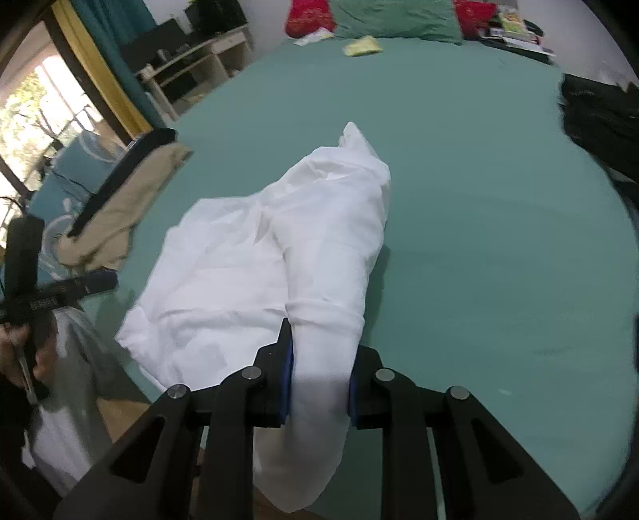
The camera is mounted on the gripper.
Guess how far pixel (295, 343) is from the lens. Use millimeters. Return JSON.

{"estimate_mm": 94}

What is the depth value of pixel (350, 219), in millimeters? Return JSON.

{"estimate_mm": 122}

Please report the distance between the lens and pixel (388, 65). Use millimeters. Return JSON.

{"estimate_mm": 424}

